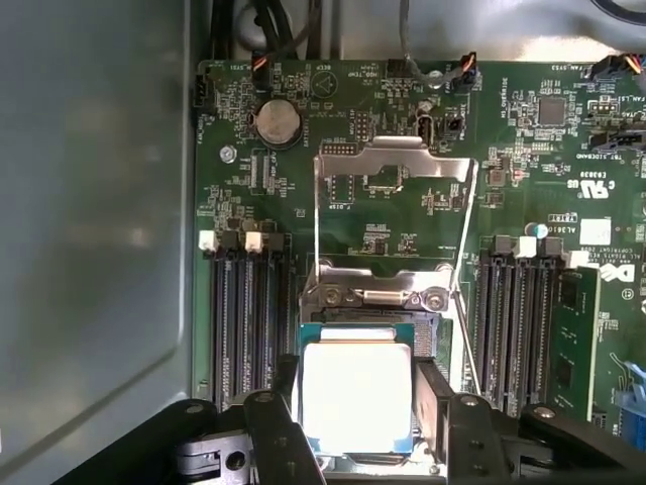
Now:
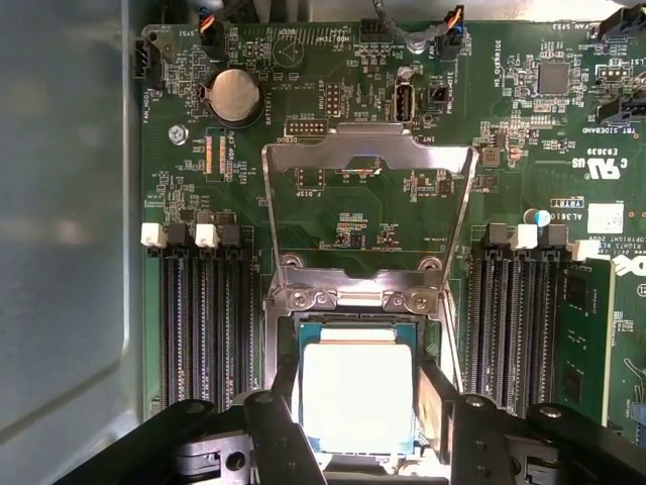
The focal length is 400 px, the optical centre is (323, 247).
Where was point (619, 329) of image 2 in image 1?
[606, 328]
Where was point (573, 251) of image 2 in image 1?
[567, 259]
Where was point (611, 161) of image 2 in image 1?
[600, 182]
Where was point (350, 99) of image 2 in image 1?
[377, 126]
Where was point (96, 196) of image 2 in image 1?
[163, 207]
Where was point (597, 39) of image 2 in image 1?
[589, 79]
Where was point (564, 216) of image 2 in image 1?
[560, 229]
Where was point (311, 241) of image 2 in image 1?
[341, 248]
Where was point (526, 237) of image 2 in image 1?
[526, 247]
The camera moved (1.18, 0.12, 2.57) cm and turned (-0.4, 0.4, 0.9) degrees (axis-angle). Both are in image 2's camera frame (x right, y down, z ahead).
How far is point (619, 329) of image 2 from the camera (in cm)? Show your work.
In image 1: (606, 328)
Lens distortion: small
Corrected for the turn = (606, 328) rotated by (0.4, -0.4, -0.9) degrees = (603, 320)
Shift in x = 603 - 619 = -16 px
Pixels from centre = 603 - 323 = 280 px
Depth = (focal length * move right - pixels from centre * move ahead) / shift = (400 * 1.18 - 280 * 2.57) / (-16) = (472 - 719.6) / (-16) = -247.6 / (-16) = 15.5 cm
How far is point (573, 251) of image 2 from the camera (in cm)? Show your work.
In image 1: (567, 259)
Lens distortion: small
Corrected for the turn = (567, 259) rotated by (0.4, -0.4, -0.9) degrees = (563, 252)
Shift in x = 563 - 573 = -10 px
Pixels from centre = 563 - 323 = 240 px
Depth = (focal length * move right - pixels from centre * move ahead) / shift = (400 * 1.18 - 240 * 2.57) / (-10) = (472 - 616.8) / (-10) = -144.8 / (-10) = 14.5 cm
